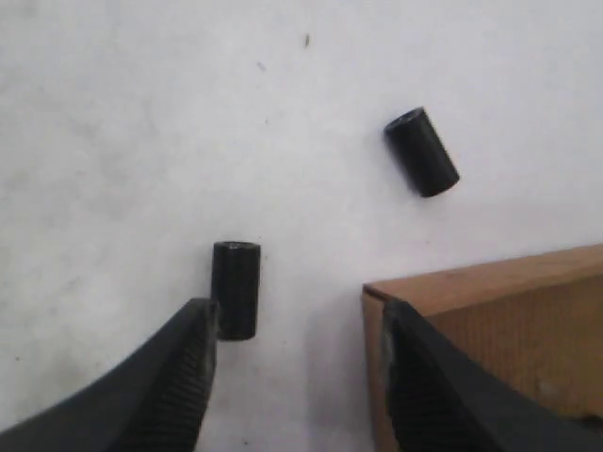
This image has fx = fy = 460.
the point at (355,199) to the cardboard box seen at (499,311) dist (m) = 0.090
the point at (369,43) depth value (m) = 0.195
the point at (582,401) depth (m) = 0.236
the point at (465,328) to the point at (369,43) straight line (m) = 0.134
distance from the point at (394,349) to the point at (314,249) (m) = 0.087
